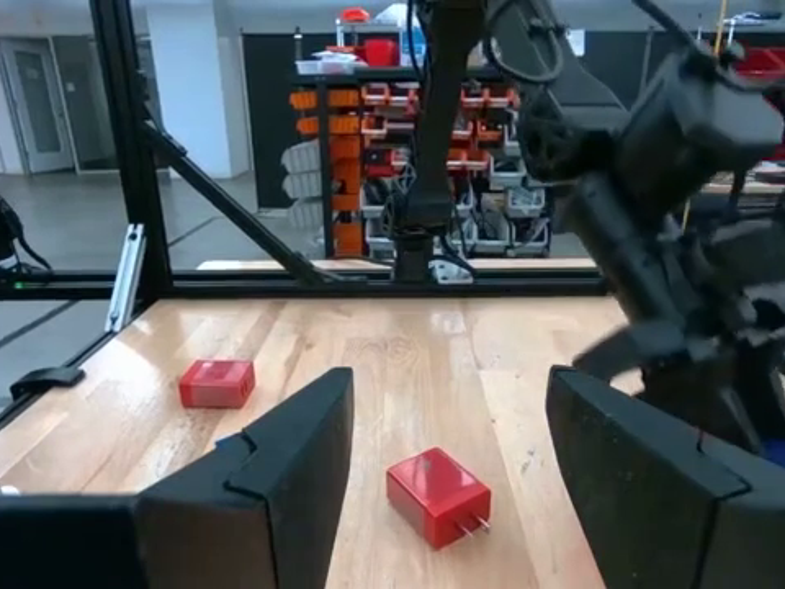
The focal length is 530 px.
In 3D, how far are the fingertips from the red charger block at (437, 496) (mm)? Reply in plain English.
Answer:
I'd put it at 249mm.
